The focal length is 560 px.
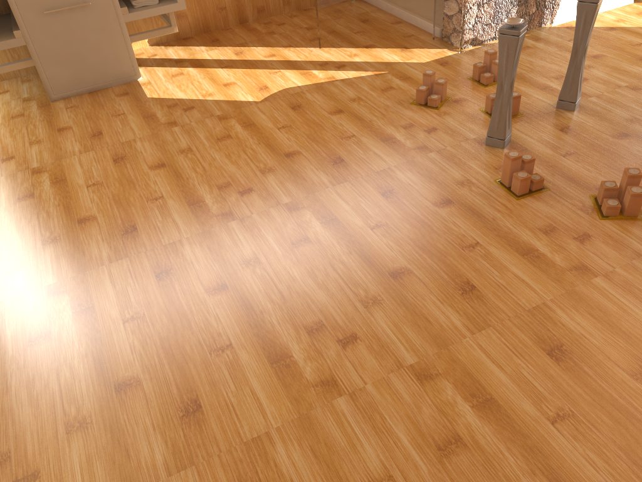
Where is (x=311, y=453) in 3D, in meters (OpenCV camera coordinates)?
(-0.02, 0.48, 1.26)

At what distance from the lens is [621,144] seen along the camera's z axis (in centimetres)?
214

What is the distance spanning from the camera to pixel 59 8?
8.82 ft

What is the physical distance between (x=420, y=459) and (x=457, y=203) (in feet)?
3.19

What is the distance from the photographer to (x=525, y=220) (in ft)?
6.02

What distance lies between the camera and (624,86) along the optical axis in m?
2.49

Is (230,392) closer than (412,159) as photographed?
Yes

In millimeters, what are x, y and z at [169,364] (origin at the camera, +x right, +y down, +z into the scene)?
(-408, 333, 1497)

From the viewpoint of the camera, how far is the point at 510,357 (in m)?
1.42

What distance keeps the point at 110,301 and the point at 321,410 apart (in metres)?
0.78

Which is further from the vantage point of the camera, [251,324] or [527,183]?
[527,183]

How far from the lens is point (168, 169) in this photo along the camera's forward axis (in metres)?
2.28

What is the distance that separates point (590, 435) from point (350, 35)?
2.66 m

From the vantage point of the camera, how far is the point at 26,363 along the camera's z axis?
5.07ft

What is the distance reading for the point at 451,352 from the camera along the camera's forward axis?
4.75 ft

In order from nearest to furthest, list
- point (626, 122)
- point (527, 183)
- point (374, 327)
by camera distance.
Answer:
point (374, 327) → point (527, 183) → point (626, 122)

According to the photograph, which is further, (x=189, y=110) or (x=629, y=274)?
(x=189, y=110)

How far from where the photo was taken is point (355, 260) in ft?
5.76

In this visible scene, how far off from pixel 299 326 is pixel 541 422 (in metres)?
0.66

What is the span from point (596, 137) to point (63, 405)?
2076mm

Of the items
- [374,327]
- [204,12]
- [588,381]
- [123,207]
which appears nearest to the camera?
[588,381]

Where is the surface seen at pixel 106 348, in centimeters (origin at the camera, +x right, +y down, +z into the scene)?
(-60, 30, 156)

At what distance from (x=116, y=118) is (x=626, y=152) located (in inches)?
88.1
